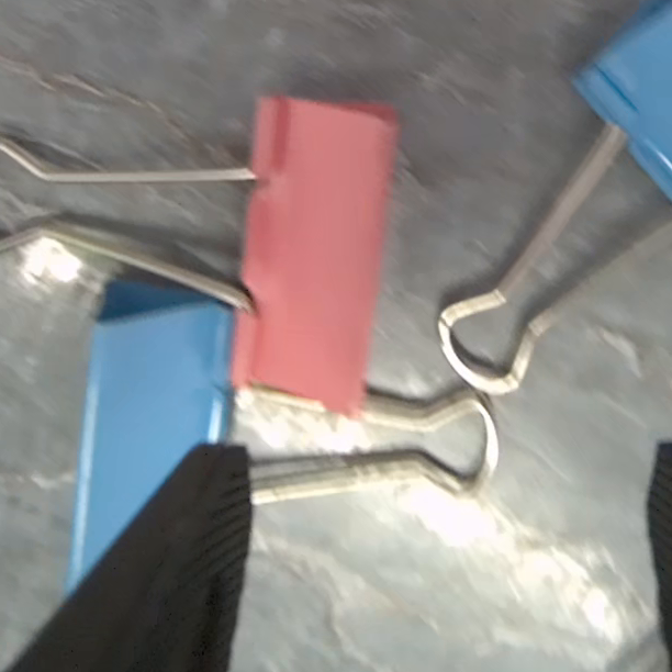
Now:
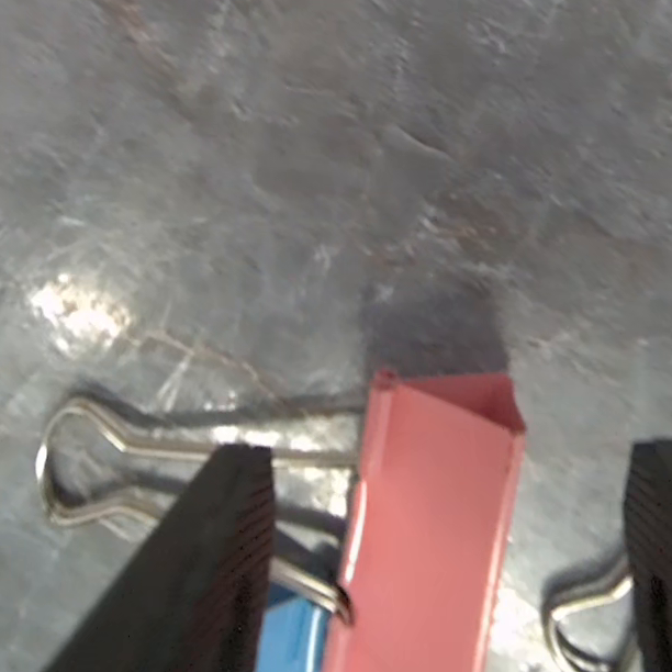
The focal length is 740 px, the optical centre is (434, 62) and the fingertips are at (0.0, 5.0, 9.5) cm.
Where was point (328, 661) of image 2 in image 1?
[236, 353]
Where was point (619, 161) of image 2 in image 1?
out of view
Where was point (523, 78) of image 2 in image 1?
out of view
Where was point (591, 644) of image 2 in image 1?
[482, 348]
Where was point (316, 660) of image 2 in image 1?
[225, 353]
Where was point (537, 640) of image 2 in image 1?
[435, 348]
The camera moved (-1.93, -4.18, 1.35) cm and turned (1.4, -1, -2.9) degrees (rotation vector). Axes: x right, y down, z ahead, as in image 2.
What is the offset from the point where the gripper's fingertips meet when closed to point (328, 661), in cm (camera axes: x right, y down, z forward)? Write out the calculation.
Match in image 1: (236, 353)
Lens distortion: small
With the camera's turn undone = (236, 353) rotated by (-1.4, 1, 2.9) degrees = (233, 362)
Disparity in y = 362 - 661 = -299 px
Pixels from centre = 362 - 62 = 300 px
Depth = (focal length · move down - pixels from centre · move ahead) / disparity = (740 · (-4.18) - 300 · 1.35) / (-299) = (-3093.2 - 405) / (-299) = -3498.2 / (-299) = 11.7 cm
Right of the camera ≈ -1.7 cm
Down from the camera ≈ 8.9 cm
Offset = (right, down, depth) - fingertips = (-1.7, 8.9, 11.7) - (0.0, 5.0, 9.5) = (-1.7, 3.9, 2.2) cm
Would closing now pinch that exact spot? no
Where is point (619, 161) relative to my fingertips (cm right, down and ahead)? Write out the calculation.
Match in image 1: out of view, so can't triangulate
Estimated depth ≈ 13.4 cm
Right of the camera = (x - centre x) · depth / focal length = (619 - 434) · 13.4 / 740 = 3.4 cm
Down from the camera = (y - centre y) · depth / focal length = (161 - 62) · 13.4 / 740 = 1.8 cm
Offset = (right, down, depth) - fingertips = (3.4, 1.8, 13.4) - (0.0, 5.0, 9.5) = (3.4, -3.2, 3.9) cm
Would closing now pinch that exact spot? no
